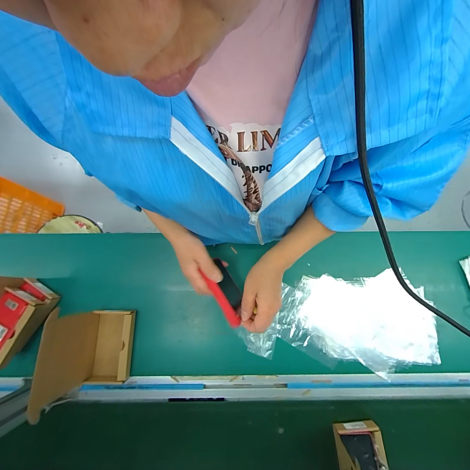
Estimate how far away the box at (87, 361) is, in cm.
38.7
